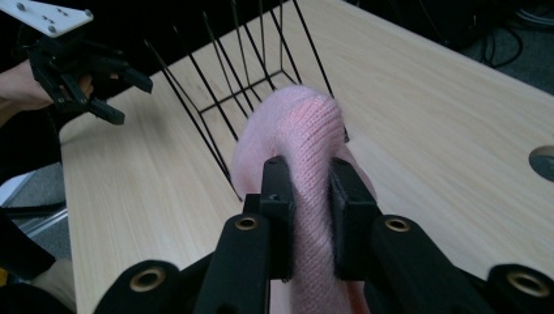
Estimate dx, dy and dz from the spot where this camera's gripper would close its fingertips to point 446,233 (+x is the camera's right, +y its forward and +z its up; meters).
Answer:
(0.160, 0.168, -0.070)

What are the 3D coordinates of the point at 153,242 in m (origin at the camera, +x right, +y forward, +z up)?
(-0.151, 0.348, -0.105)

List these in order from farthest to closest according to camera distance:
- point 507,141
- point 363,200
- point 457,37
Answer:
point 457,37, point 507,141, point 363,200

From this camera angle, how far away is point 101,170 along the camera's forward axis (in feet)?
1.44

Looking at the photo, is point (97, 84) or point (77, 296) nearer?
point (77, 296)

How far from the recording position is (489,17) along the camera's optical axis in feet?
4.26

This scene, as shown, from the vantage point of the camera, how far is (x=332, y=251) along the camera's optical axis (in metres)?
0.09

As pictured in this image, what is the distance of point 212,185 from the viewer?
376 millimetres

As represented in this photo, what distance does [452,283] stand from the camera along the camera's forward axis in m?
0.05

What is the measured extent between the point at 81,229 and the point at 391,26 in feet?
1.88

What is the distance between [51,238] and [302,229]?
153.5 cm

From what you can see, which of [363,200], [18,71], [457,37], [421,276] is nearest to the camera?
[421,276]

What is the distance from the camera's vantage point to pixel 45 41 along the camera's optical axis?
32.5 centimetres

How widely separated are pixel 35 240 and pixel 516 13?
2491 mm

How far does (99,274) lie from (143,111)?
0.27 meters

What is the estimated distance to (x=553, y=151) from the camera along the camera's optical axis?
0.31 meters

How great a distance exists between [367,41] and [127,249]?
477 millimetres

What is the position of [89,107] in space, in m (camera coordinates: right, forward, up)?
(-0.232, 0.350, 0.061)

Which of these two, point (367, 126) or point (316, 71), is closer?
point (367, 126)

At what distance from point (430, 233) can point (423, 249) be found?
0.858 feet

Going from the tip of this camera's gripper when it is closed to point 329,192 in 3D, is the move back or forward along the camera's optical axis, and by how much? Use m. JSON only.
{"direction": "back", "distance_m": 0.020}

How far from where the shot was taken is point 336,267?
0.08 meters

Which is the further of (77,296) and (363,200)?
(77,296)

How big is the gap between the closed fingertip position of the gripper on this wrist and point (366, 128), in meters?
0.29

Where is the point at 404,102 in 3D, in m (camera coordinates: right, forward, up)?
(0.175, 0.387, 0.074)

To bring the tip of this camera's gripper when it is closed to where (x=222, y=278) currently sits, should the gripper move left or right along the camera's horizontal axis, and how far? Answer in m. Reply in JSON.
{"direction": "left", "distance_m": 0.019}

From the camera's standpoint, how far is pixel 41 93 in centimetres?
37.0
